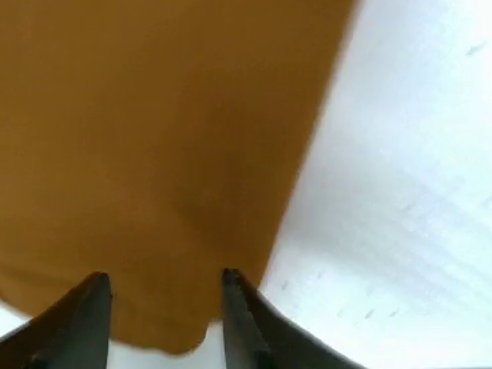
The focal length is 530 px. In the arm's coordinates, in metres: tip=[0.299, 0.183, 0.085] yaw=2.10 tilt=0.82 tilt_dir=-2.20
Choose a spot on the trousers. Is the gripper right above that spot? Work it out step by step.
Trousers: at (48, 63)
Spot straight below the gripper: (221, 250)
Error right in the image ≈ -0.064 m
Error up in the image ≈ 0.069 m
Image right, in the arm's axes = (cos(yaw), sin(yaw)) = (cos(2.10), sin(2.10)) = (-0.505, 0.863)
Image up, in the arm's axes = (-sin(yaw), cos(yaw)) = (-0.863, -0.505)
Move = error right × image right + error up × image up = -0.064 × (-0.505, 0.863) + 0.069 × (-0.863, -0.505) = (-0.027, -0.090) m
New position = tip + move = (0.299, 0.183) + (-0.027, -0.090) = (0.272, 0.093) m
Distance to move = √((-0.027)² + (-0.090)²) = 0.094 m
Lined up (within 0.02 m)? 0.094 ≥ 0.02, so no
